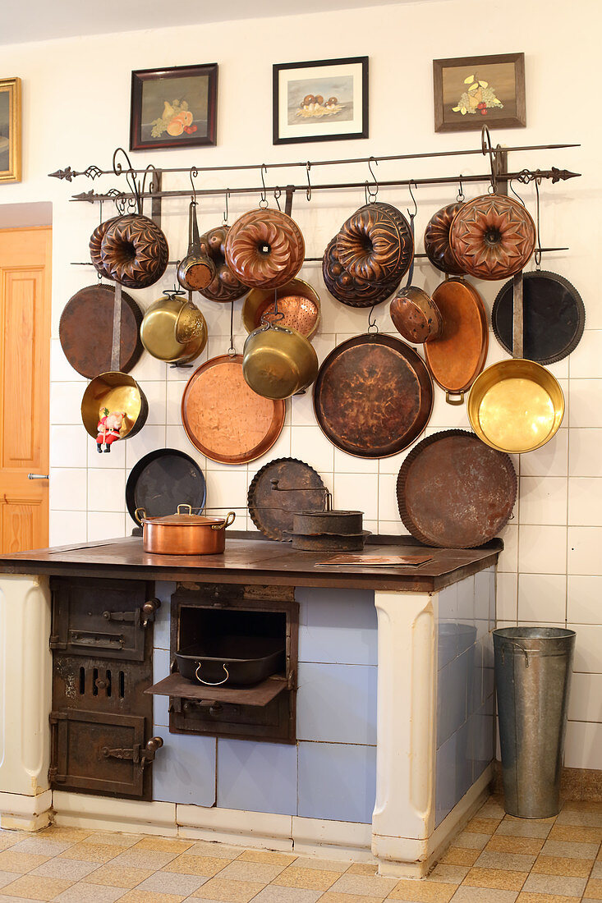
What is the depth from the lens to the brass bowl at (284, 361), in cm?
309.6
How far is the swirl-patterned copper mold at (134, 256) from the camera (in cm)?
328.7
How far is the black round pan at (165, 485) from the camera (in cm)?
344.3
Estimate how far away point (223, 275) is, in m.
3.303
